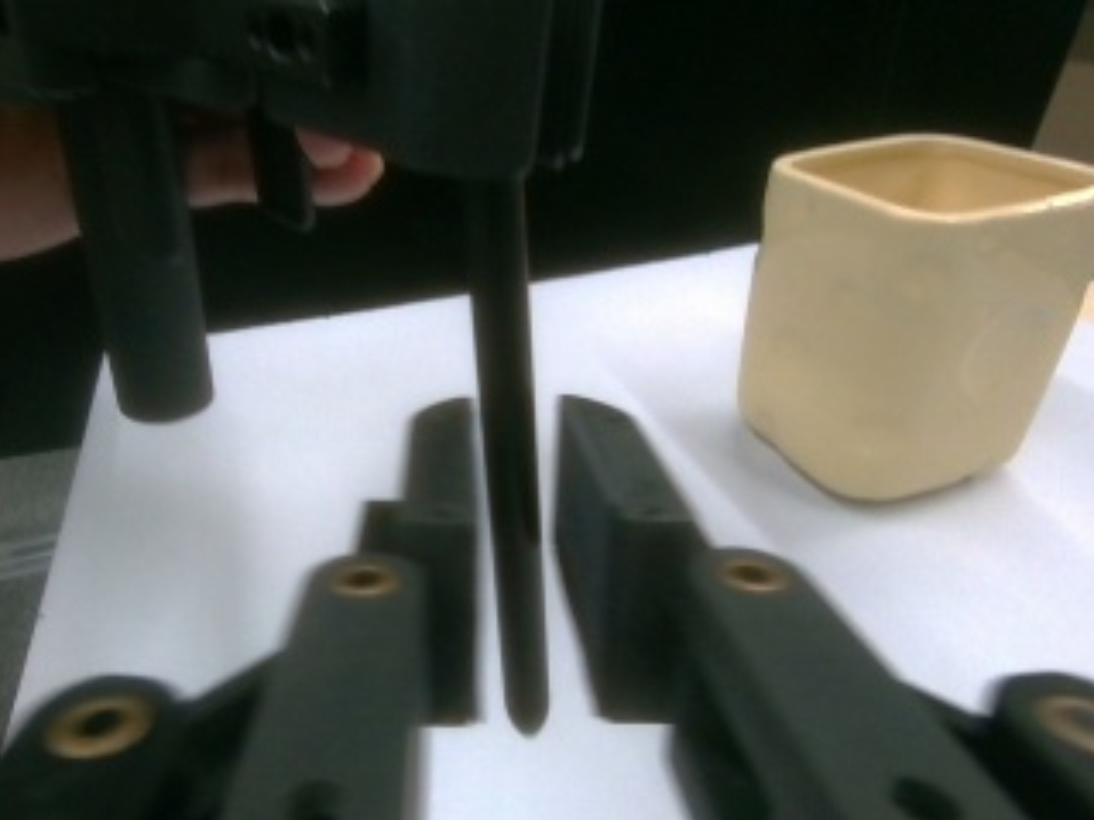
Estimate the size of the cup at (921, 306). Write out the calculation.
True size ≈ 13.8 cm
Opposite edges: (880, 500), (958, 137)
Apparent size = √((958 − 880)² + (500 − 137)²) = 371 px
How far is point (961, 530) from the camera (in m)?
0.26
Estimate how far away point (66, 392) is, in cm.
120.4
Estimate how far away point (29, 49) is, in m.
0.09
